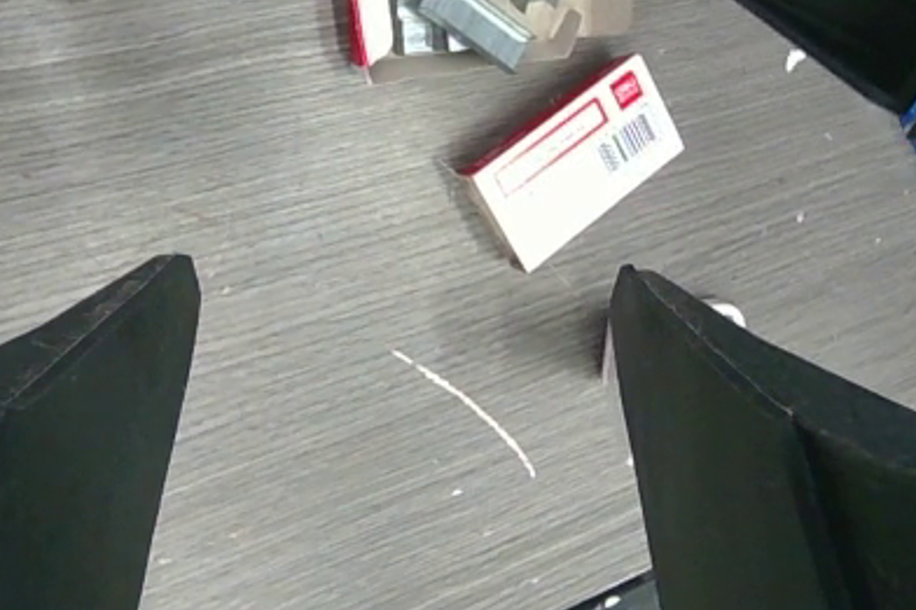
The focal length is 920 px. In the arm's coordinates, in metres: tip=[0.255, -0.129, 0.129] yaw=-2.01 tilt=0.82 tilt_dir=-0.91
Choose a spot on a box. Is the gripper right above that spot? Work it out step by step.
Box: pixel (583, 157)
Spot straight below the gripper: (220, 167)
Gap right in the image ≈ 0.109 m
Gap up in the image ≈ -0.001 m
Image right, in the arm's axes = (cos(yaw), sin(yaw)) = (cos(-2.01), sin(-2.01)) = (-0.425, -0.905)
Image up, in the arm's axes = (-sin(yaw), cos(yaw)) = (0.905, -0.425)
Move = gap right × image right + gap up × image up = 0.109 × (-0.425, -0.905) + (-0.001) × (0.905, -0.425) = (-0.047, -0.098) m
New position = tip + move = (0.255, -0.129) + (-0.047, -0.098) = (0.208, -0.227) m
Distance to move = √((-0.047)² + (-0.098)²) = 0.109 m
Lined up (within 0.02 m)? 0.109 ≥ 0.02, so no
